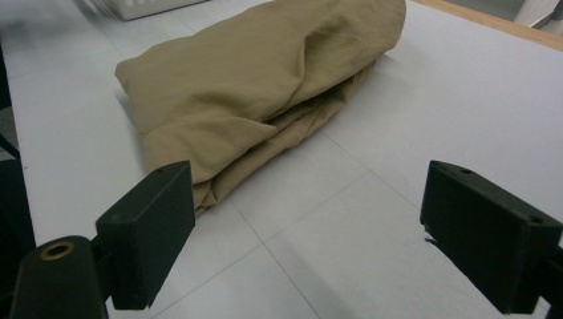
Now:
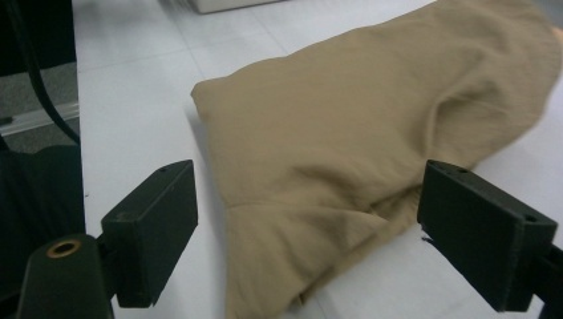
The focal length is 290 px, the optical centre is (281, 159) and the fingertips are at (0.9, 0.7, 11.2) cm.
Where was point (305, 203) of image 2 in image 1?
[203, 118]
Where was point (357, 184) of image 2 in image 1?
[246, 101]
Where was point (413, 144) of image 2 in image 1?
[292, 71]
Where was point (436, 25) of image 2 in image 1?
out of view
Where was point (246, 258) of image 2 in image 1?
[157, 162]
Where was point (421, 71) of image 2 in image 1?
[301, 24]
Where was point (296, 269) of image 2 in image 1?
[199, 163]
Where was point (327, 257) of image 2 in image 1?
[223, 152]
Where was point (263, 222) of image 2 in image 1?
[169, 134]
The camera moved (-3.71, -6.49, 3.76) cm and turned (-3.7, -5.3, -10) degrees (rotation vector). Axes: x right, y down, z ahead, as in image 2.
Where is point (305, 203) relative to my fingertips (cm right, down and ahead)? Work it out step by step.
Same point in image 1: (203, 118)
Lens distortion: small
With the camera's turn undone = (203, 118) rotated by (3.7, 5.3, 10) degrees = (240, 89)
Shift in y = 89 - 203 = -114 px
Pixels from centre = 89 - 159 = -70 px
Depth = (focal length · move down - pixels from centre · move ahead) / shift = (290 · (-6.49) - (-70) · 3.76) / (-114) = (-1882.1 - (-263.2)) / (-114) = -1618.9 / (-114) = 14.2 cm
Right of the camera = (x - centre x) · depth / focal length = (305 - 281) · 14.2 / 290 = 1.2 cm
Down from the camera = (y - centre y) · depth / focal length = (203 - 159) · 14.2 / 290 = 2.2 cm
From the fingertips = (right, down, depth) - fingertips = (1.2, 2.2, 14.2) - (0.9, 0.7, 11.2) = (0.3, 1.5, 3.0) cm
Between the fingers? no
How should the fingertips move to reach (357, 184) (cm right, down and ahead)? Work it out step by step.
Same point in image 1: (246, 101)
Lens distortion: small
With the camera's turn undone = (246, 101) rotated by (3.7, 5.3, 10) degrees = (285, 79)
Shift in y = 79 - 184 = -105 px
Pixels from centre = 79 - 159 = -80 px
Depth = (focal length · move down - pixels from centre · move ahead) / shift = (290 · (-6.49) - (-80) · 3.76) / (-105) = (-1882.1 - (-300.8)) / (-105) = -1581.3 / (-105) = 15.1 cm
Right of the camera = (x - centre x) · depth / focal length = (357 - 281) · 15.1 / 290 = 4.0 cm
Down from the camera = (y - centre y) · depth / focal length = (184 - 159) · 15.1 / 290 = 1.3 cm
From the fingertips = (right, down, depth) - fingertips = (4.0, 1.3, 15.1) - (0.9, 0.7, 11.2) = (3.1, 0.6, 3.9) cm
Between the fingers? no
